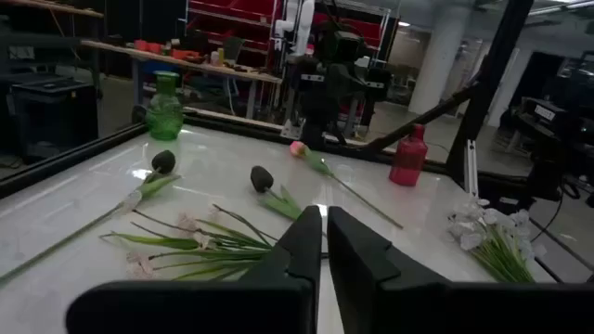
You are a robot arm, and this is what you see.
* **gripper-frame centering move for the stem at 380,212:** 12.8 cm to the right, then 18.9 cm down
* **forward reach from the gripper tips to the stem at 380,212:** 36.1 cm
